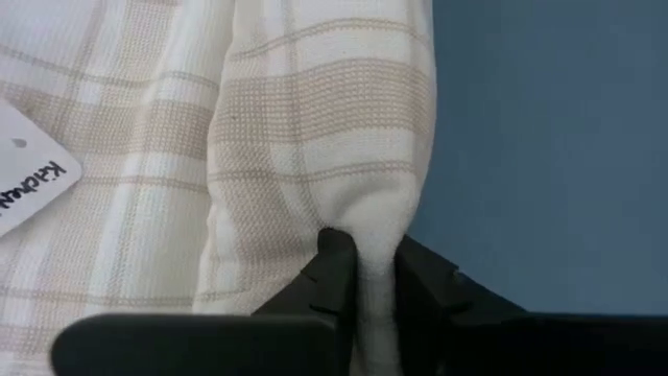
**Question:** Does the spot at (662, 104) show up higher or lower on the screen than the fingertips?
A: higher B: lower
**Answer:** A

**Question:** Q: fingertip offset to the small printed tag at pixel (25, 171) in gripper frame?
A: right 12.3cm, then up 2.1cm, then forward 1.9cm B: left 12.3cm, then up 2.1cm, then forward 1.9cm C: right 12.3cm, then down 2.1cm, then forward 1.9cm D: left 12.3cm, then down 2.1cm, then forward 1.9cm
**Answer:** B

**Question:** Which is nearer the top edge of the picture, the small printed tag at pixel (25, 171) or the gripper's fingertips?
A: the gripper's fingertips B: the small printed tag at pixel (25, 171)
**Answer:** B

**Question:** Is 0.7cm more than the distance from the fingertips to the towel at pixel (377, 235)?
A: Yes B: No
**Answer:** B

